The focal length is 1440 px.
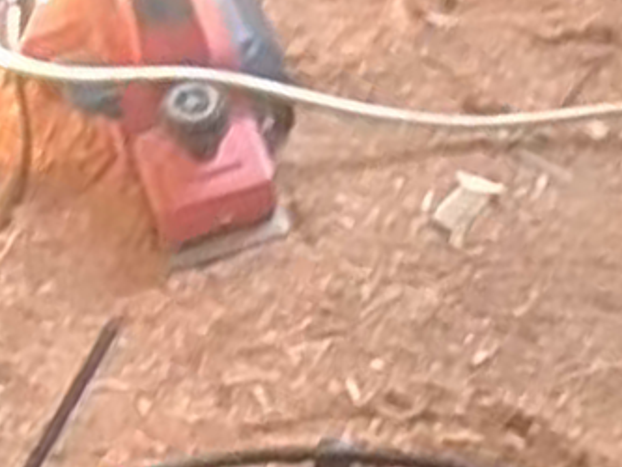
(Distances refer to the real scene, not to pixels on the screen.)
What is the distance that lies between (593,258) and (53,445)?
0.351m

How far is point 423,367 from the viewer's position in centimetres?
86.7

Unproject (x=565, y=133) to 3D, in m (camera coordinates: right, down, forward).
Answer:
(0.172, -0.068, 0.967)

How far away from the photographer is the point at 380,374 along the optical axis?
86.6 centimetres

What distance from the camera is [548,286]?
35.25 inches

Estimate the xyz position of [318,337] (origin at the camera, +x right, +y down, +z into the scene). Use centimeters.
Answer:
(0.5, 6.3, 88.2)

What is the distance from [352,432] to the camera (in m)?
0.842

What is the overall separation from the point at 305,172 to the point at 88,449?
232 mm

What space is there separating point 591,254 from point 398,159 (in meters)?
0.142

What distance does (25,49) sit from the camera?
0.941 m

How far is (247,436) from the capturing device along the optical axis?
84.8cm

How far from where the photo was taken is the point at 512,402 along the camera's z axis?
84.9 centimetres

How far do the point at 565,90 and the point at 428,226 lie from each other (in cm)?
15.9

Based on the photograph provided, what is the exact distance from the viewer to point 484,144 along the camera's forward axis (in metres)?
0.952

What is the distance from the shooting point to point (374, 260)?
2.968 ft

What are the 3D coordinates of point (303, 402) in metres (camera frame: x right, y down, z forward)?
(-0.004, 0.101, 0.860)
